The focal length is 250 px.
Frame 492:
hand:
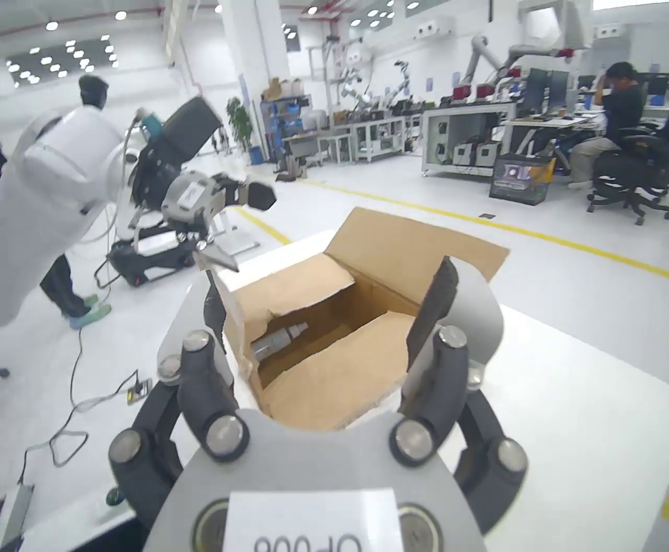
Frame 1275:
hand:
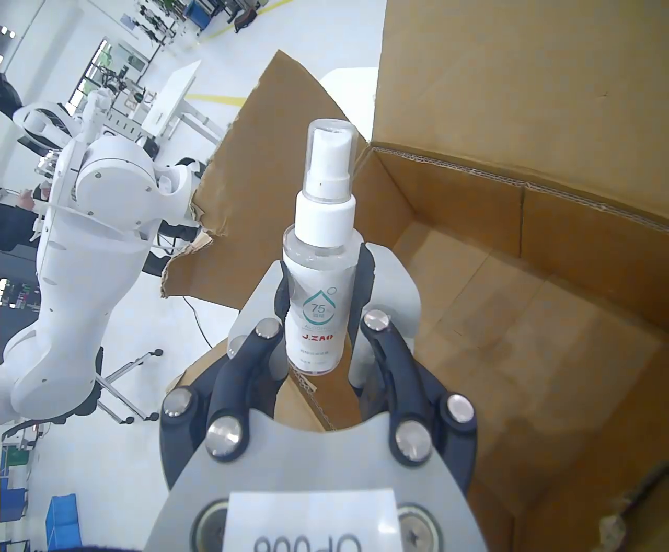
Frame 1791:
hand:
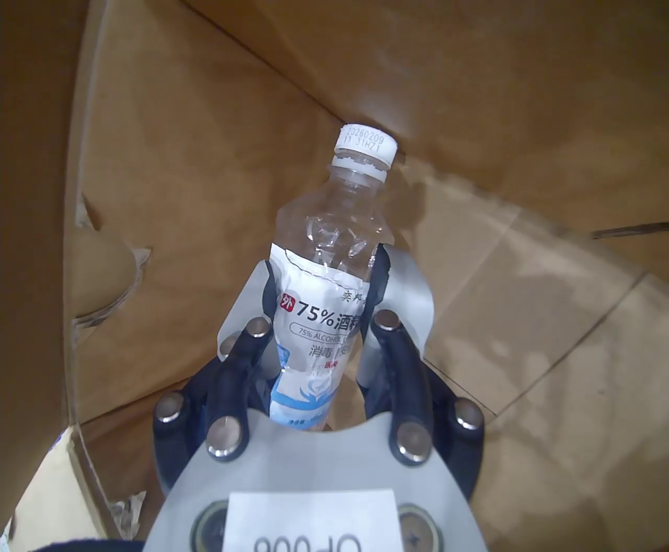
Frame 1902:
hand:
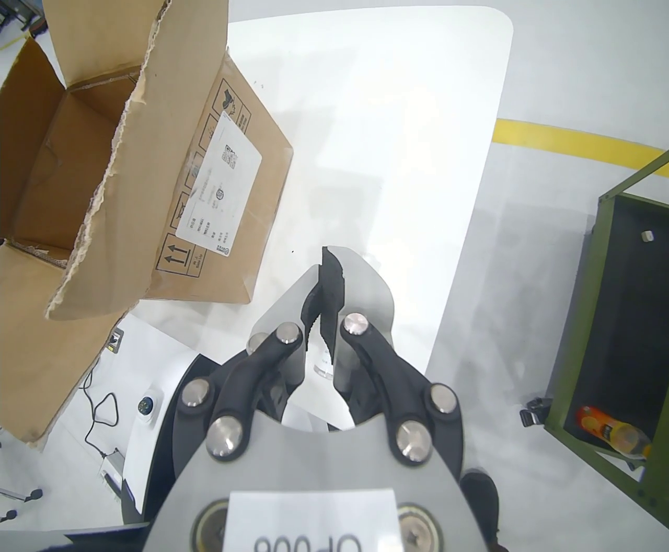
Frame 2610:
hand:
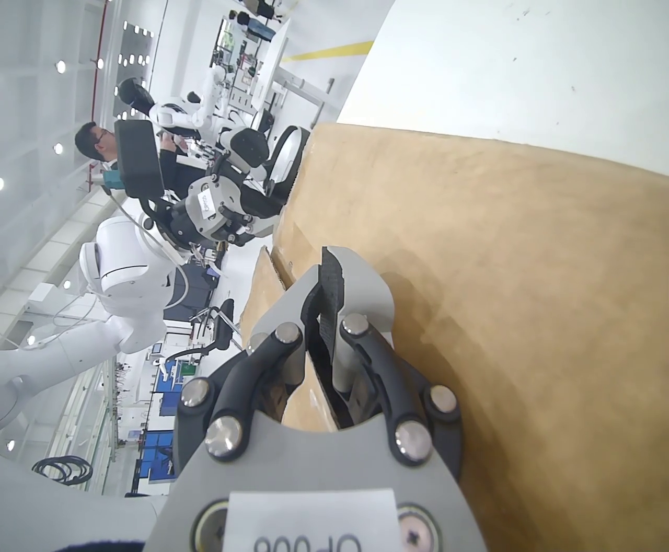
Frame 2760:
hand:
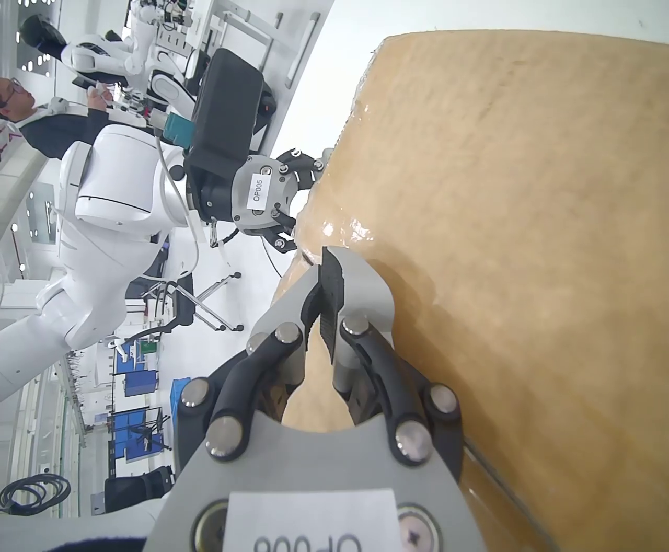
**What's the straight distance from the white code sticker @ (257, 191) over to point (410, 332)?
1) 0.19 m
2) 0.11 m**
1

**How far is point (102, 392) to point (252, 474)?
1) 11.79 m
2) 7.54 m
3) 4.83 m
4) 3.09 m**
2

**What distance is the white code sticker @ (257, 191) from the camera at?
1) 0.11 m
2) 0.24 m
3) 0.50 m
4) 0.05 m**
2

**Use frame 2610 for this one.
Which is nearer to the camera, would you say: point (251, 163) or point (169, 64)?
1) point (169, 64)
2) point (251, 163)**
2

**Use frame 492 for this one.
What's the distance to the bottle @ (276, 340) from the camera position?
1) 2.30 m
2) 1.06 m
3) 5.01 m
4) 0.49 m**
4

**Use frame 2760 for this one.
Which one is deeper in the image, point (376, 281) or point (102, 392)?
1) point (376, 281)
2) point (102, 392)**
2

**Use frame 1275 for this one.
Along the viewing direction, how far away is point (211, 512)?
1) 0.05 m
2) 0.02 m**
1

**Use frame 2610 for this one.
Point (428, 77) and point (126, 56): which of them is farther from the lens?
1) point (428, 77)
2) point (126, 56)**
2

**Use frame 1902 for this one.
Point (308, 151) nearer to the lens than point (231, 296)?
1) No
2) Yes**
1

